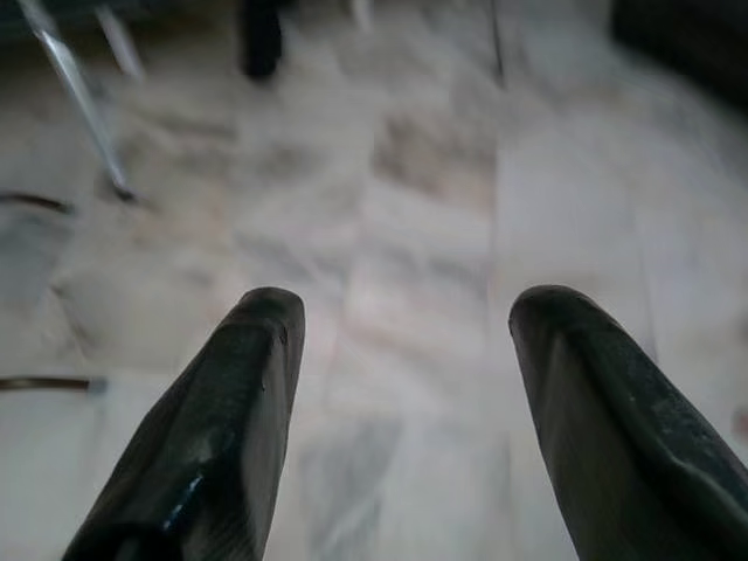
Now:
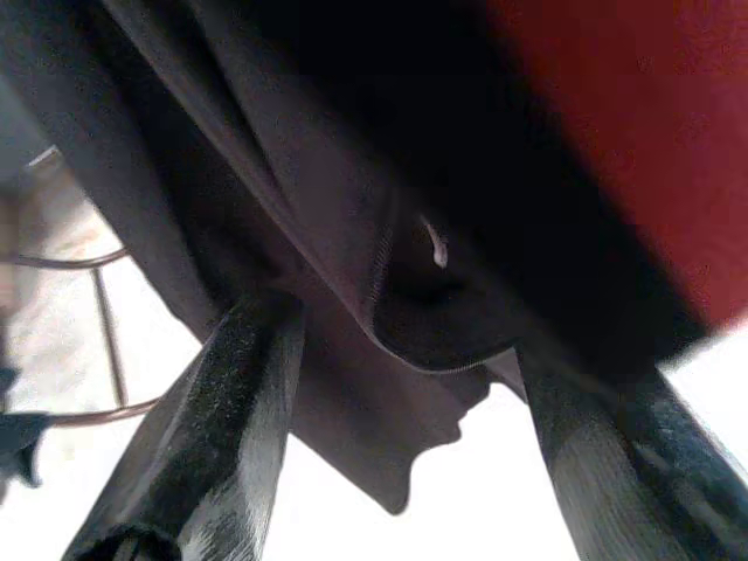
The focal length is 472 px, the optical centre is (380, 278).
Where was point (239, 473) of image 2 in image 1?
on the gripper
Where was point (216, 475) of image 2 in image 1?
on the gripper
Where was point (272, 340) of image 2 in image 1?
on the gripper
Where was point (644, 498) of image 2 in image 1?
on the gripper
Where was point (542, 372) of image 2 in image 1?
on the gripper
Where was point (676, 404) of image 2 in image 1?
on the gripper
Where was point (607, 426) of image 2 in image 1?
on the gripper
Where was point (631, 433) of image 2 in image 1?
on the gripper
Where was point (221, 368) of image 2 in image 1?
on the gripper
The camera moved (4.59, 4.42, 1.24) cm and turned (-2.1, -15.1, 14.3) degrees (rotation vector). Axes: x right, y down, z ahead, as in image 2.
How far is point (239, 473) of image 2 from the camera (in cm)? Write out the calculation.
In image 1: it moves with the camera, so can't triangulate
Depth by eye ≈ 5.8 cm
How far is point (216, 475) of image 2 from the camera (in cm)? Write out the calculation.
In image 1: it moves with the camera, so can't triangulate
Depth by eye ≈ 5.5 cm
